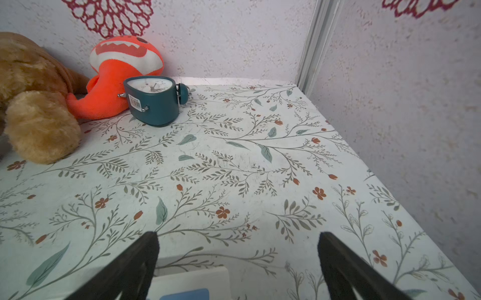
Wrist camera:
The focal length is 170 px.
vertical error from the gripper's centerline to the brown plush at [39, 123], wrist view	Up: 0.7 in.
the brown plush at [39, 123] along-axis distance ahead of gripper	5.4 in.
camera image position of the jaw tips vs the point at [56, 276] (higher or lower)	Higher.
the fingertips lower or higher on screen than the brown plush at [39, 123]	Lower.
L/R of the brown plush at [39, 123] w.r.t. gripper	Left.
